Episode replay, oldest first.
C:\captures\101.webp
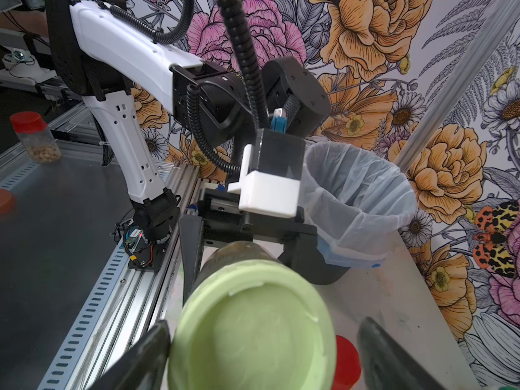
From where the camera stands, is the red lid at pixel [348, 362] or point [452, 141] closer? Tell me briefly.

The red lid at pixel [348, 362].

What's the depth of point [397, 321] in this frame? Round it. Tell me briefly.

Close to 53 cm.

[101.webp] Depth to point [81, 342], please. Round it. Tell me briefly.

40 cm or so.

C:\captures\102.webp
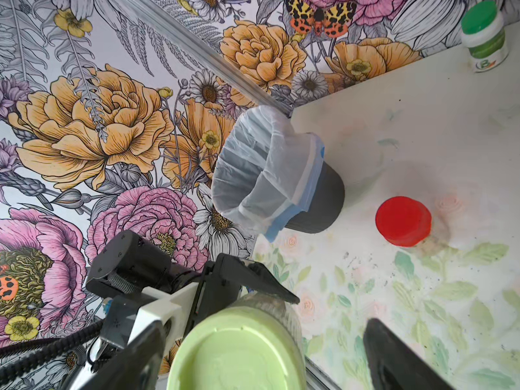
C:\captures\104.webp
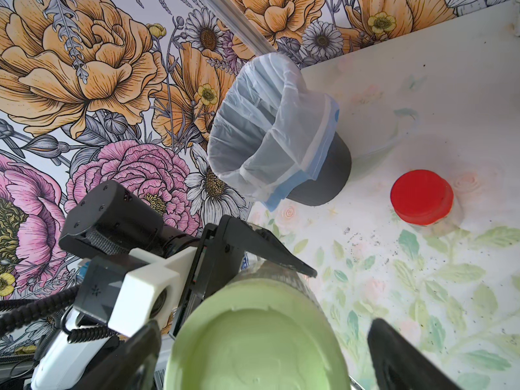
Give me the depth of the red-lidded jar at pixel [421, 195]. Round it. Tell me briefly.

29 cm from the camera.

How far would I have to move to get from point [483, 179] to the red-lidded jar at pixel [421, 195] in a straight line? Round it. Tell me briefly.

That's roughly 15 cm.

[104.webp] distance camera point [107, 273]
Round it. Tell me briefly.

Looks like 13 cm.

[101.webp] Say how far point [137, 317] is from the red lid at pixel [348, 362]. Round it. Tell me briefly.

It's about 40 cm.

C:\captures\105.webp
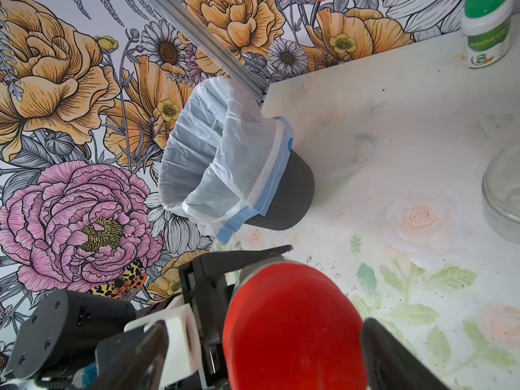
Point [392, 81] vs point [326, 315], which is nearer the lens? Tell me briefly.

Point [326, 315], it seems.

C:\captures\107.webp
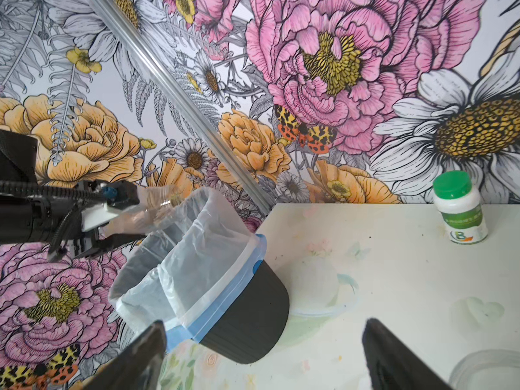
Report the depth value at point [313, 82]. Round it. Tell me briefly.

The depth is 40 cm.

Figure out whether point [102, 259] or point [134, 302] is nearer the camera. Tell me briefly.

Point [134, 302] is closest.

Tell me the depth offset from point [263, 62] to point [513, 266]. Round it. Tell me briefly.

-17 cm, approximately.

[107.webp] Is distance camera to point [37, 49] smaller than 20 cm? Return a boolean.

false

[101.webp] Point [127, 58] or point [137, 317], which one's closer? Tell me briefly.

Point [127, 58] is closest.

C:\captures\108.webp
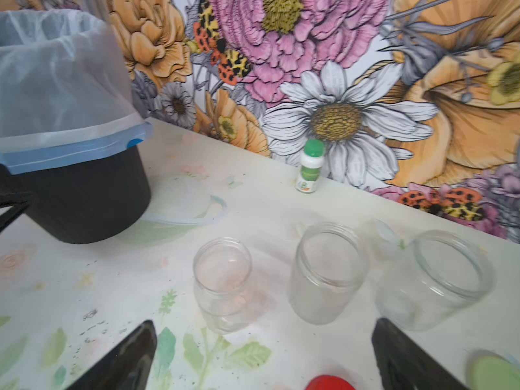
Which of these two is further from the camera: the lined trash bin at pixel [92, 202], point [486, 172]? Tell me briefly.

point [486, 172]

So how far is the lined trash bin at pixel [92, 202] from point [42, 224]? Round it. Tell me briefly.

The distance is about 9 cm.

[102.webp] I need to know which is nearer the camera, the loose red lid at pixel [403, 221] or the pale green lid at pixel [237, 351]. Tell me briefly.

The pale green lid is the nearer one.

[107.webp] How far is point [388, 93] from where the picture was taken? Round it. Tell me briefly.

Maybe 34 cm.

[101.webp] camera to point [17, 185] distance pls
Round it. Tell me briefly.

Looks like 62 cm.

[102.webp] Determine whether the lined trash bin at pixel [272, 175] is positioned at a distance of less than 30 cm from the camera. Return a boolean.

false

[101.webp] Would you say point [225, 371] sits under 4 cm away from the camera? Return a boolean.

false

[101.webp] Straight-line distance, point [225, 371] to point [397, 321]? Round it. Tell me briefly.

Looks like 61 cm.

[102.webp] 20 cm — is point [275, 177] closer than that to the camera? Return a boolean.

false

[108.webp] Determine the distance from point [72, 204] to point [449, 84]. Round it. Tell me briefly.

The distance is about 58 cm.

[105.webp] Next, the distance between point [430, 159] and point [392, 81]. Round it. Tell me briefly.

roughly 18 cm

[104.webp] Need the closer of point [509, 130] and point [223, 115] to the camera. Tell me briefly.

Looks like point [509, 130].

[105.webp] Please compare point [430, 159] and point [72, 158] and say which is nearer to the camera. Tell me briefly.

That would be point [430, 159].

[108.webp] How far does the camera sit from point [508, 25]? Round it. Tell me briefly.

About 28 cm.

